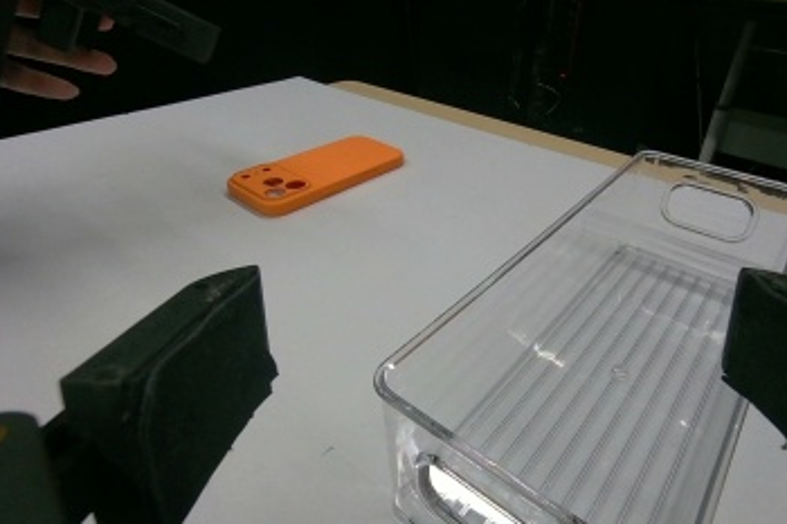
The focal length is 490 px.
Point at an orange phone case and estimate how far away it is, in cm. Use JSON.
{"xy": [318, 172], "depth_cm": 42.6}
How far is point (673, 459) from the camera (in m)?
0.213
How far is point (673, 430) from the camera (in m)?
0.225
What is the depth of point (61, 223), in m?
0.365
